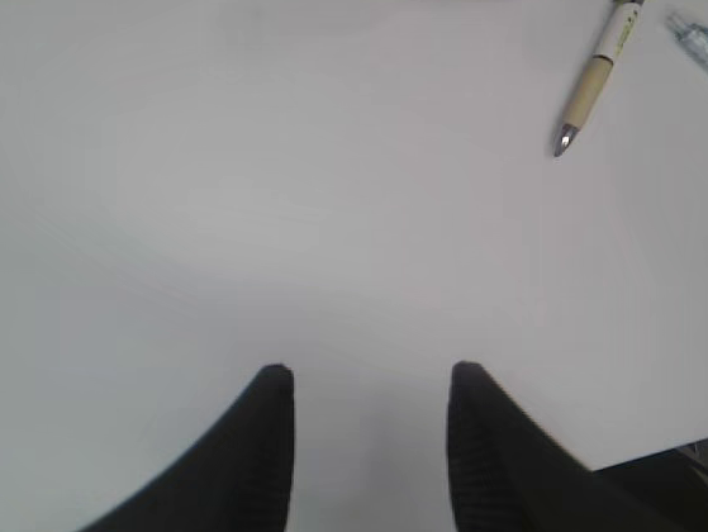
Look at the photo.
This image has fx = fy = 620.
the surface at (x=516, y=147) distance from viewpoint	31.9 centimetres
the surface at (x=267, y=323) camera distance	30.5 centimetres
lens-to-surface at (x=564, y=457) distance	8.6 centimetres
the surface at (x=267, y=400) range from camera	10.1 centimetres
Euclidean distance the surface at (x=308, y=29) to the surface at (x=227, y=245)	11.5 centimetres
distance from camera to the surface at (x=227, y=245)	30.4 centimetres
